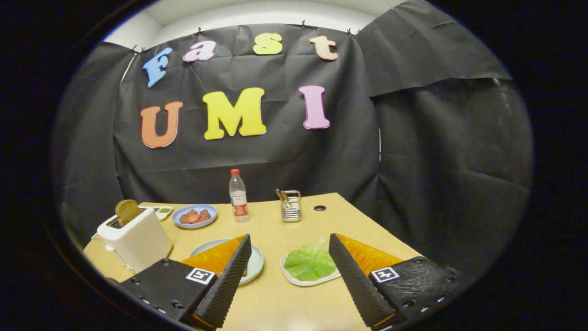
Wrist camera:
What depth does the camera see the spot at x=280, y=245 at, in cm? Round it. The camera is 43 cm from the spot at x=280, y=245.
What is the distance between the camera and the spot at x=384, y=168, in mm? That's 902 mm.
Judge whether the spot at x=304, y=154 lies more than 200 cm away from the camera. no
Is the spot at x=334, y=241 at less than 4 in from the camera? no
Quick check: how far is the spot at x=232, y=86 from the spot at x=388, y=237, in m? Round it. I get 1.07 m.
